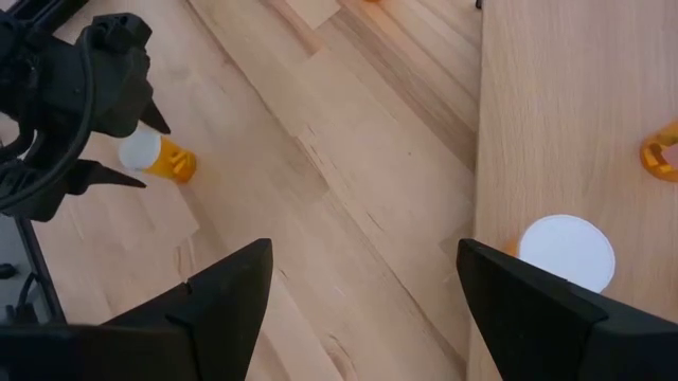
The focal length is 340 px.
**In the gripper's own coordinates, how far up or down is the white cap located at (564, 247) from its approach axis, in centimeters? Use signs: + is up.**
-3.5

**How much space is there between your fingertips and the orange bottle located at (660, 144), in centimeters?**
23.8

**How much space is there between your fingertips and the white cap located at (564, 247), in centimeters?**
13.4

